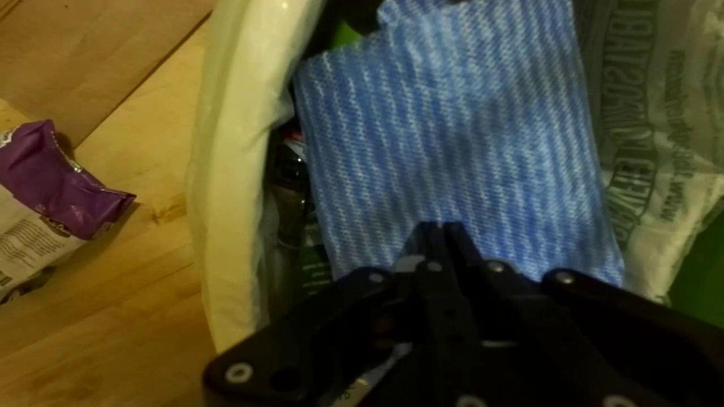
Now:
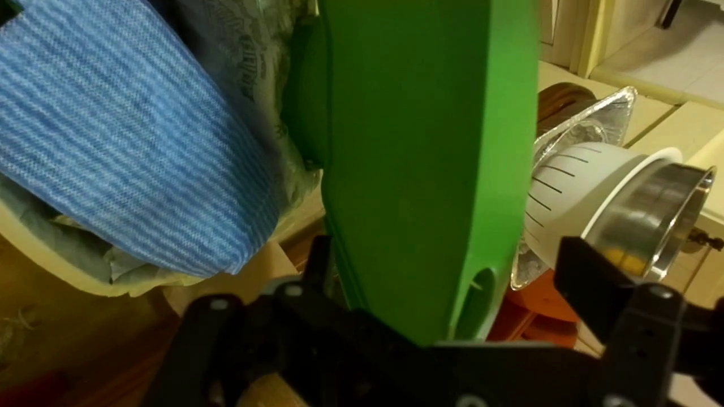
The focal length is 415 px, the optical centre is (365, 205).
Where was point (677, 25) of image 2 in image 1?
out of view
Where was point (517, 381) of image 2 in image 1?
on the gripper
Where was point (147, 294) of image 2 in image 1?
out of view
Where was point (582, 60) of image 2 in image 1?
out of view
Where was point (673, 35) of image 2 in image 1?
out of view
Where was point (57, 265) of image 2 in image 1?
out of view
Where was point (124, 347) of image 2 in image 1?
out of view
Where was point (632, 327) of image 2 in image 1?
on the gripper
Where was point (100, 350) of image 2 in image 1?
out of view
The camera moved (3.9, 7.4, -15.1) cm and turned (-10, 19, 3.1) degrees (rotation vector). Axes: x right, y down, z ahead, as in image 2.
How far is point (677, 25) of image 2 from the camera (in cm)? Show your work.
In image 1: out of view, so can't triangulate
Depth ≈ 100.8 cm
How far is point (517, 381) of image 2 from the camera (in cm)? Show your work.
In image 1: it moves with the camera, so can't triangulate
Depth ≈ 8.5 cm
